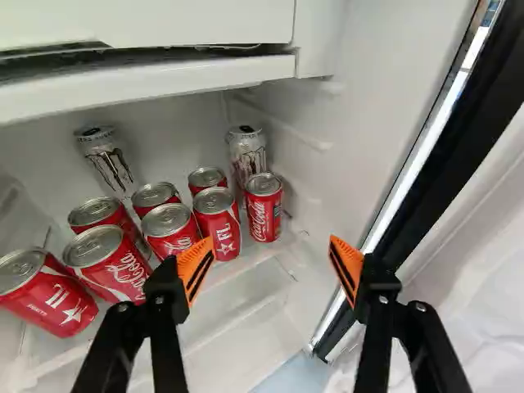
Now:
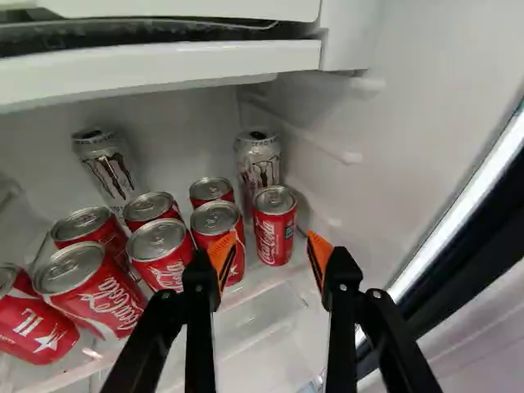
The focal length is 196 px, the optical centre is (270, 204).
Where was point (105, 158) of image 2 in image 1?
[105, 153]
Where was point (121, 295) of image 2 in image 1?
[138, 268]
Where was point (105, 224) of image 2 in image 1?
[117, 210]
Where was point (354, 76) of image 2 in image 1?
[324, 80]
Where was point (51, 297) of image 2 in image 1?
[82, 269]
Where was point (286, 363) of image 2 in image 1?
[279, 335]
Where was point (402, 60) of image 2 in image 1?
[356, 69]
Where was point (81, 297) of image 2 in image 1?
[107, 268]
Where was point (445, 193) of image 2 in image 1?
[390, 170]
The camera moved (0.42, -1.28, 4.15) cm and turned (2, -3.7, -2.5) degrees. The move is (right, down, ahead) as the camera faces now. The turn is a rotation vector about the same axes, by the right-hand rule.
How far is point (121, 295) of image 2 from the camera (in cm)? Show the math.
Match in image 1: (138, 268)
Lens distortion: small
Corrected for the turn = (138, 268) rotated by (-2, 3.7, 2.5) degrees = (152, 267)
Shift in x = 152 - 121 = 31 px
Pixels from centre = 152 - 270 = -118 px
Depth = (focal length * move right - pixels from centre * move ahead) / shift = (196 * 0.42 - (-118) * 4.15) / 31 = (82.32 - (-489.7)) / 31 = 572.02 / 31 = 18.5 cm
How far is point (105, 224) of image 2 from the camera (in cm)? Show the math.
Match in image 1: (117, 210)
Lens distortion: small
Corrected for the turn = (117, 210) rotated by (-2, 3.7, 2.5) degrees = (136, 210)
Shift in x = 136 - 105 = 31 px
Pixels from centre = 136 - 270 = -134 px
Depth = (focal length * move right - pixels from centre * move ahead) / shift = (196 * 0.42 - (-134) * 4.15) / 31 = (82.32 - (-556.1)) / 31 = 638.42 / 31 = 20.6 cm
